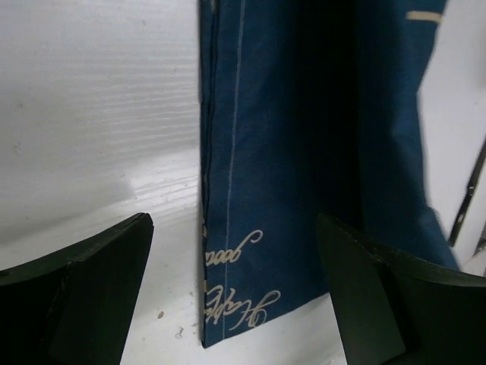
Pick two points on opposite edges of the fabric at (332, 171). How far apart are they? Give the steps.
Actual size ≈ 12.6 cm
Edge pixels: (202, 173), (422, 170)
Size in the image = √((422 - 202)² + (173 - 170)²) = 220 px
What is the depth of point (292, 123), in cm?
19.1
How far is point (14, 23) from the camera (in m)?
0.11
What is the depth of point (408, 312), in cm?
6.7
